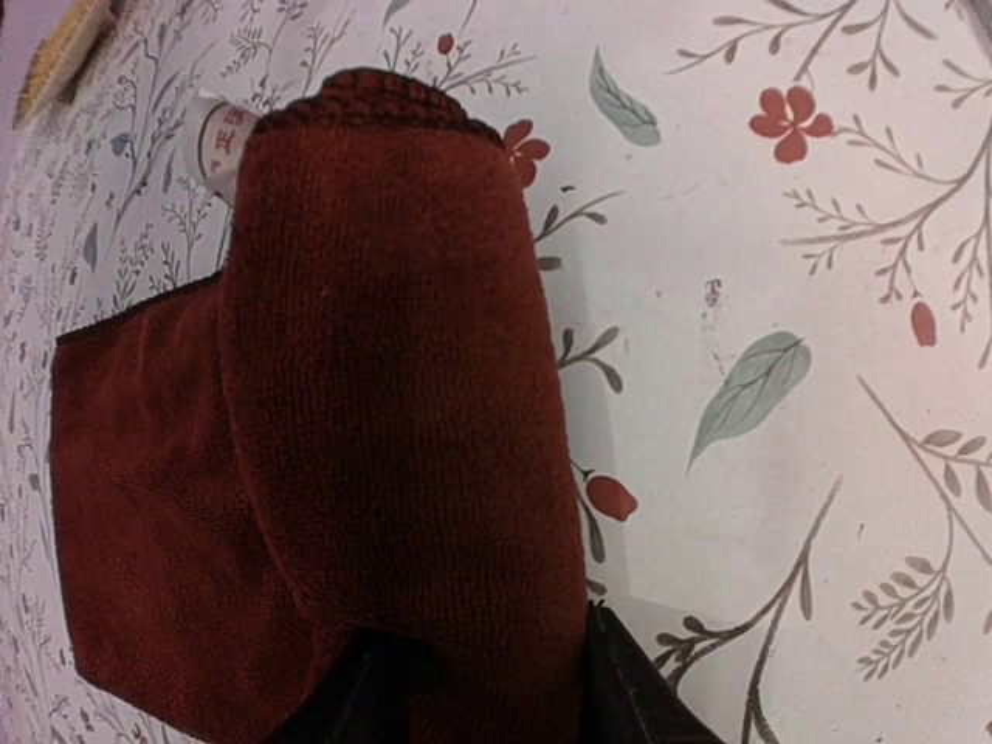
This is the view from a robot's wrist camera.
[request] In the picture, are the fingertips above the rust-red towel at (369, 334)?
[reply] no
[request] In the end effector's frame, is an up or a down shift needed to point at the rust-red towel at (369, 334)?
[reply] up
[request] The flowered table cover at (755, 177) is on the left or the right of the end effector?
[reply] right
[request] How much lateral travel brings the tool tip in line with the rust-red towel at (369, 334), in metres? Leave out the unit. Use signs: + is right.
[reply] -0.02
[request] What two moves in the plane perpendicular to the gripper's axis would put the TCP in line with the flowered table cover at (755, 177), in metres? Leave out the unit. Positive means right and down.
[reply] [0.05, -0.08]
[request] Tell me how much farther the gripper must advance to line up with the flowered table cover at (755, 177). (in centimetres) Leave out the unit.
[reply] 4
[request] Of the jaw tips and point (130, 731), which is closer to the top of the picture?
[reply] the jaw tips
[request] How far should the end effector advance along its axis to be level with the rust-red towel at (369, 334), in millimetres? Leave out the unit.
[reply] 12
